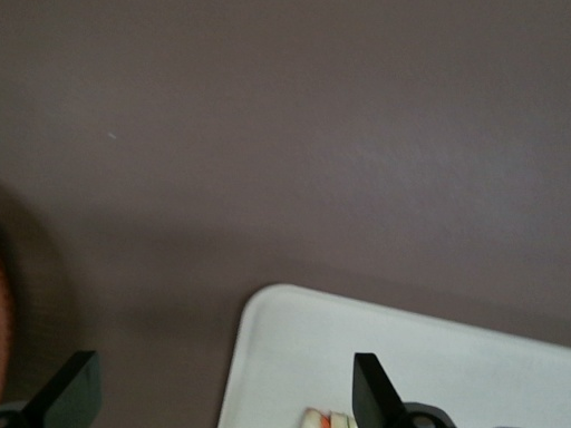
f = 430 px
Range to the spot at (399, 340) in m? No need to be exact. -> Approximately 0.35 m.
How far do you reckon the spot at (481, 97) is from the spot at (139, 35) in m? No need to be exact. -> Approximately 0.28 m.
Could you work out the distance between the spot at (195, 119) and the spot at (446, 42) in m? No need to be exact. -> Approximately 0.21 m.
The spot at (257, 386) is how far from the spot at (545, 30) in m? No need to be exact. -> Approximately 0.36 m.
